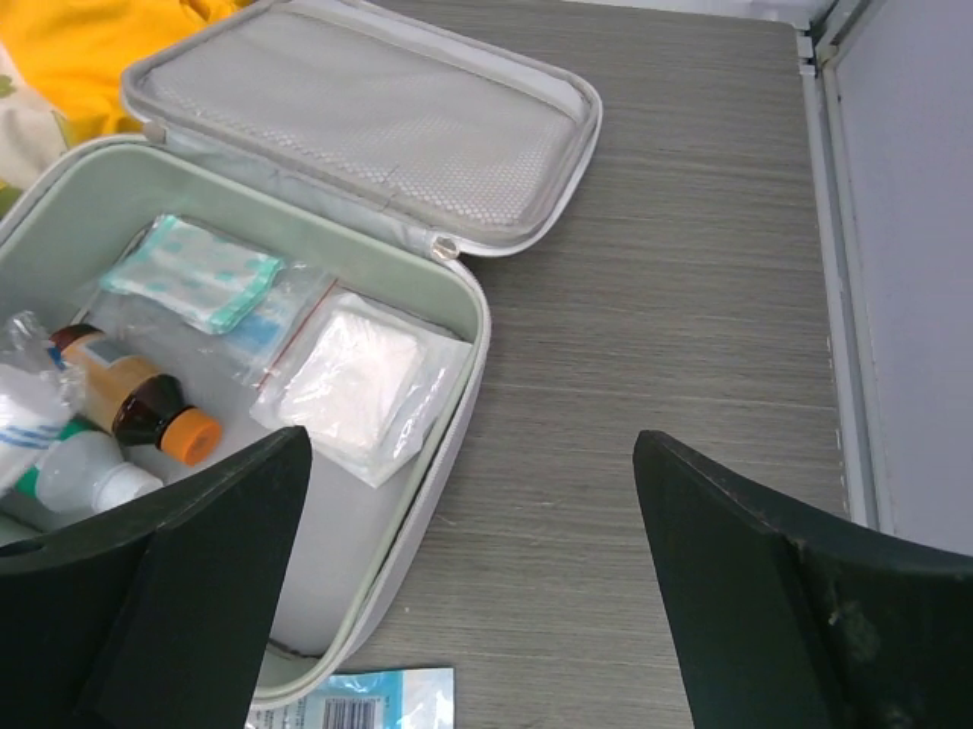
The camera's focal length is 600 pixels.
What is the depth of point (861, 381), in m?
0.39
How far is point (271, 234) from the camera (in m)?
0.36
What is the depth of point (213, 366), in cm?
36.2
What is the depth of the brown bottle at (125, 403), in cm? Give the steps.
True span ≈ 4.1 cm
Endpoints: (108, 431), (151, 365)
Span in pixels = √((151 − 108)² + (431 − 365)²) = 79 px
Distance = focal length × true span / span in pixels = 600 × 4.1 / 79 = 31.1 cm
